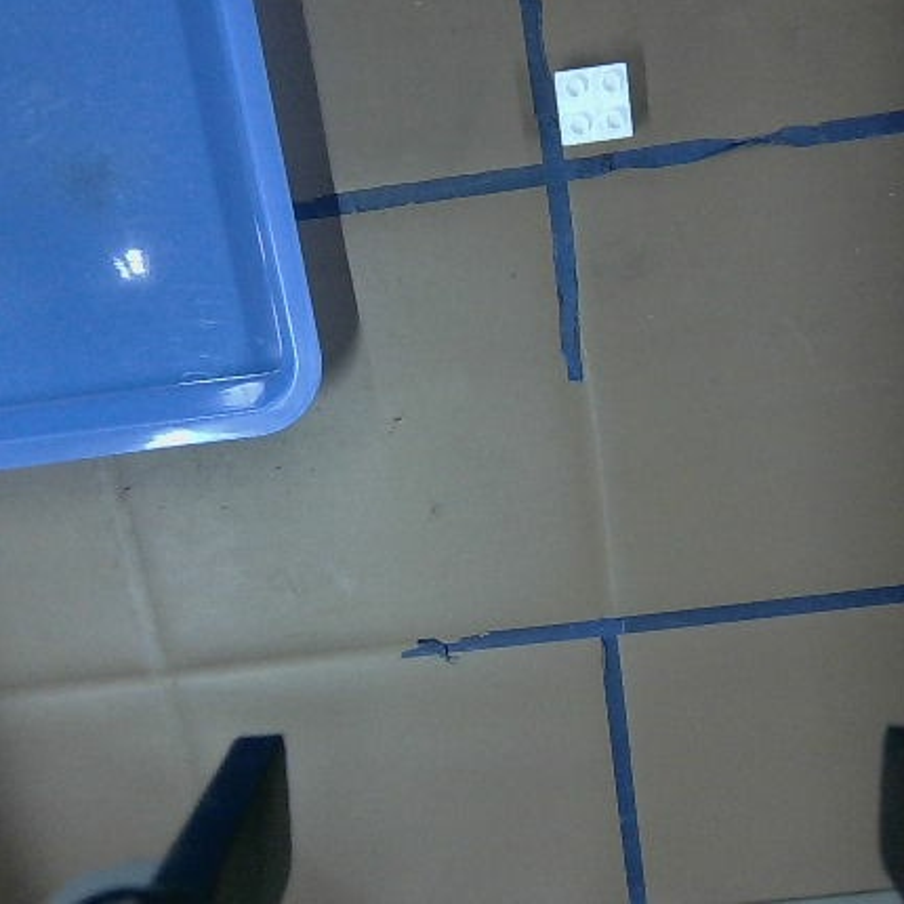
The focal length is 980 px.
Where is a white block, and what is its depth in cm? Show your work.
Pixel: (593, 93)
Edges: (589, 68), (599, 139)
Span in the image = sqrt((599 - 589)^2 + (139 - 68)^2) = 72 px
True span: about 3.1 cm
Distance from the camera = focal length * true span / span in the image = 980 * 3.1 / 72 = 42.2 cm
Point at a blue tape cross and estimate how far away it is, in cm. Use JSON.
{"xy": [532, 9], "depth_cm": 44.2}
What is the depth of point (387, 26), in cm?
44.5
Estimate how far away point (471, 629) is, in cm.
53.0
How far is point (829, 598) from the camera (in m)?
0.519
